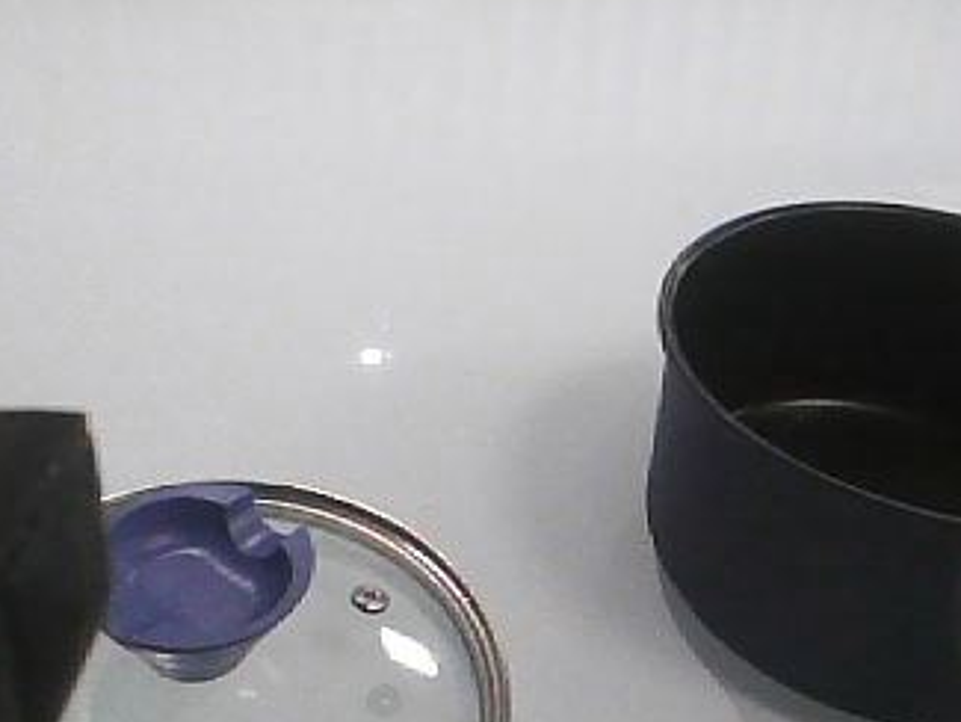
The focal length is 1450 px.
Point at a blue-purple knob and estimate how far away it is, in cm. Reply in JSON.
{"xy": [202, 581], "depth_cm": 38.6}
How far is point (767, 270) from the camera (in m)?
0.52
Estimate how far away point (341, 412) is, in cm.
53.3
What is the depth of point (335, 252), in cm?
62.9
